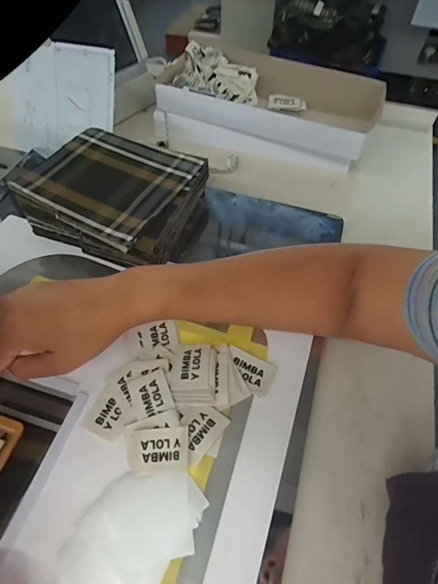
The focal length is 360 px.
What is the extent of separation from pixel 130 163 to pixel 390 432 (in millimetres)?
398

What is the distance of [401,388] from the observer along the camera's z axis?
359 mm

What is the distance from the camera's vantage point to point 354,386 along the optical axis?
0.357 m

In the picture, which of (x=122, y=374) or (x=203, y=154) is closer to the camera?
(x=122, y=374)

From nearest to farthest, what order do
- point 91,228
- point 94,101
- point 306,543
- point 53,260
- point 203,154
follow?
point 306,543, point 91,228, point 53,260, point 94,101, point 203,154

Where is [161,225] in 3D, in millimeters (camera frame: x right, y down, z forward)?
(-59, -69, 379)

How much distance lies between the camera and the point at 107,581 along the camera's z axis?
25.2 centimetres

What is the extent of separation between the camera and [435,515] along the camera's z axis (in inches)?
8.43

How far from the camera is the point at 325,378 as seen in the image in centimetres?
35.6

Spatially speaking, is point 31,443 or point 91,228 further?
point 91,228

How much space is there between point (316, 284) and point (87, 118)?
0.401 metres

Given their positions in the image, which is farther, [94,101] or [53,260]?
[94,101]

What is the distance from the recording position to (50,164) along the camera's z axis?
44.2cm

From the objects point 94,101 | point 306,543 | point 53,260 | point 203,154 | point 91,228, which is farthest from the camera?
point 203,154

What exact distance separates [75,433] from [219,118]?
0.447m

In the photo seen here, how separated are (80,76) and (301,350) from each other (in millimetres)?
459

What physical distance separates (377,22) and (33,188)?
6.800 feet

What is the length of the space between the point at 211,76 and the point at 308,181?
0.735 feet

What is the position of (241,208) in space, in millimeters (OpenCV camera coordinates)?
(29, -107, 467)

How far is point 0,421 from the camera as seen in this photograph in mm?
314

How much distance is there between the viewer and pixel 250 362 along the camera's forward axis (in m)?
0.349

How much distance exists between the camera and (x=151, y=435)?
307mm

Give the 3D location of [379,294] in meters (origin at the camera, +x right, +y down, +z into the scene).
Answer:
(0.132, 0.002, 0.300)
